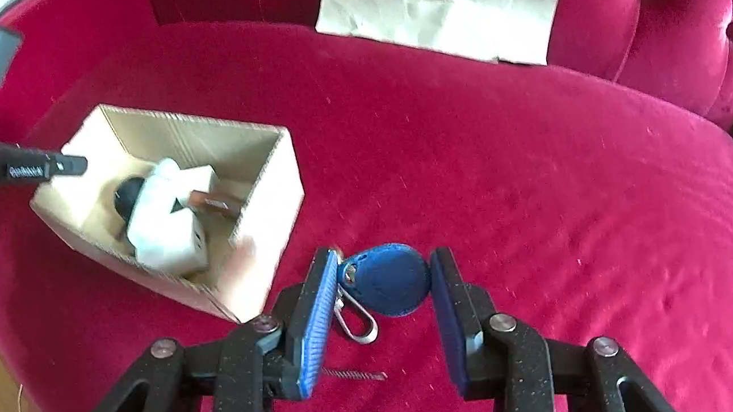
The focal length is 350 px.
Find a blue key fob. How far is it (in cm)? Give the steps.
Pixel: (391, 278)
Edges: (383, 244), (383, 316)
Span in the image = 316 - 244 = 72 px
Real span ≈ 2.4 cm
Depth = focal length × real span / span in the image = 350 × 2.4 / 72 = 11.7 cm
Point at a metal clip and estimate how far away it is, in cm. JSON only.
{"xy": [355, 320], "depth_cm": 21.3}
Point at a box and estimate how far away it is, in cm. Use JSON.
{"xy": [271, 192], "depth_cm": 21.0}
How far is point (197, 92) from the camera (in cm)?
36.0
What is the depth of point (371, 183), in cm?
28.2
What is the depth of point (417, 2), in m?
0.41
